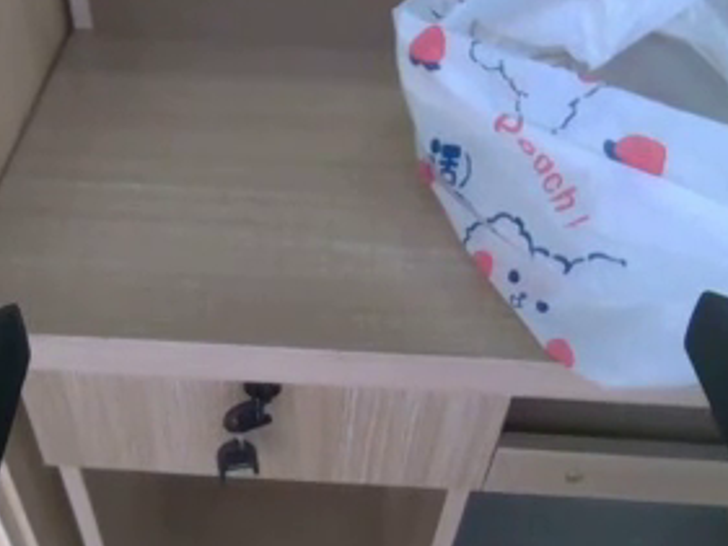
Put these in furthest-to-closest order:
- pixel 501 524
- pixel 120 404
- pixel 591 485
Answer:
1. pixel 501 524
2. pixel 591 485
3. pixel 120 404

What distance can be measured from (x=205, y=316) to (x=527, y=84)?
20.8 centimetres

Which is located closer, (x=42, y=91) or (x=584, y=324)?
(x=584, y=324)

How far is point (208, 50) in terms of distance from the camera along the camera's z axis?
2.158 ft

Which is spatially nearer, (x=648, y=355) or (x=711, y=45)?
(x=648, y=355)

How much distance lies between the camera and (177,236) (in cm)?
50.6

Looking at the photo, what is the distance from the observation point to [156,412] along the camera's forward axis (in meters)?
0.501

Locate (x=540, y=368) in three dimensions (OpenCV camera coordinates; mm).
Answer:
(92, 52, 462)

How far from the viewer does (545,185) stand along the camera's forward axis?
1.482 ft

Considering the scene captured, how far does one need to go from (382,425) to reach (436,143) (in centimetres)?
17.1

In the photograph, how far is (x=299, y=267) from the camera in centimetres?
49.6

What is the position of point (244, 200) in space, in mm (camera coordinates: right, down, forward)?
(-76, -44, 535)

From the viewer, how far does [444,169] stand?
515 mm

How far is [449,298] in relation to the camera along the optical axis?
0.490 metres

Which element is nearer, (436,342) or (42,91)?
(436,342)

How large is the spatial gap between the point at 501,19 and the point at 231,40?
20.9 cm

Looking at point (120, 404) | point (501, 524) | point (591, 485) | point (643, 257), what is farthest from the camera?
point (501, 524)

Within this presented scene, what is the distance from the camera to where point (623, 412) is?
54.0 centimetres

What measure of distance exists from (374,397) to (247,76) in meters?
0.274

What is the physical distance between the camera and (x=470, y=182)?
494mm

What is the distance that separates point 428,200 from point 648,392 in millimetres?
180

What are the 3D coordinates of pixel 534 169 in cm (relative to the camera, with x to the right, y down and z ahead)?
(8.6, -5.1, 45.8)

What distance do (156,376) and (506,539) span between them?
2.722 feet
